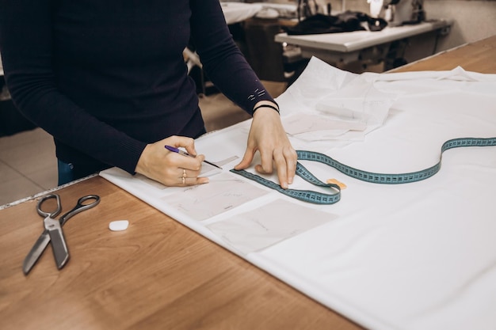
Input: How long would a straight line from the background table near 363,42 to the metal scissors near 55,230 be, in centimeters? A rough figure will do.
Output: 214 centimeters
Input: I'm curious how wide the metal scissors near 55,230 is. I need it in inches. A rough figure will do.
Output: 4 inches
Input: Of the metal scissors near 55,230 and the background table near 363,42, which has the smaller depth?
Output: The metal scissors
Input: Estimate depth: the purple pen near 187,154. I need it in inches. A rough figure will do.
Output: 59 inches
